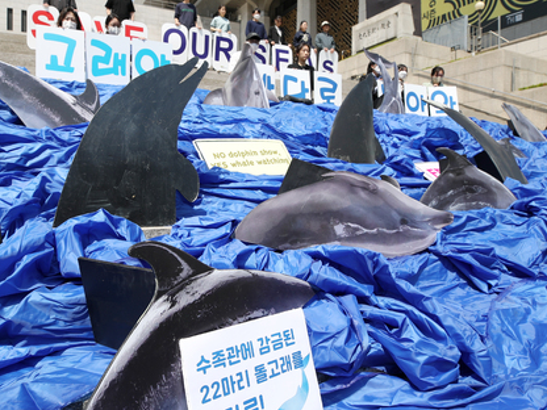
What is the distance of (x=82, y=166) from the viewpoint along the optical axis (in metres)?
2.24

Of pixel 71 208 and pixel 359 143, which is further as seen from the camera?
pixel 359 143

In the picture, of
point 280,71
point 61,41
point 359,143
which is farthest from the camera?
point 280,71

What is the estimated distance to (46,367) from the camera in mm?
1470

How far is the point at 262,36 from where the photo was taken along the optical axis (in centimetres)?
888

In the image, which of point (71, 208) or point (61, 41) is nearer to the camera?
point (71, 208)

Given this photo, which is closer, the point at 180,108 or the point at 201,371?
the point at 201,371

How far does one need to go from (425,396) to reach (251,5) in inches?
1121

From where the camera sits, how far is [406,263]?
96.2 inches

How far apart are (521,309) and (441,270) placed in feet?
1.58

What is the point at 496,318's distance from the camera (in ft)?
6.83

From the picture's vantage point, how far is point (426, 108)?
876 cm

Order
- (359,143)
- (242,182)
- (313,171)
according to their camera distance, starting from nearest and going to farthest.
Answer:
(313,171) → (242,182) → (359,143)

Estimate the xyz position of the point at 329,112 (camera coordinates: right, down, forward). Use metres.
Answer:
(0.73, -1.27, 6.22)

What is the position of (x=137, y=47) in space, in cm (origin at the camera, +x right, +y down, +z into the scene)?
(-201, -231, 632)

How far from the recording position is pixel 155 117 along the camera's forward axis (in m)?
2.48

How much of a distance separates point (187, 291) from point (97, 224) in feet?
3.21

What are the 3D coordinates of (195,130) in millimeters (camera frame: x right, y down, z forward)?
(-775, -729, 4306)

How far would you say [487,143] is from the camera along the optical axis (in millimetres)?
4078

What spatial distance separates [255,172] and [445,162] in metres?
1.66

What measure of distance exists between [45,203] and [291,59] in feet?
23.0

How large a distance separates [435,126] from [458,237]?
3.73 meters

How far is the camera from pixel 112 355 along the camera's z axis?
1603mm
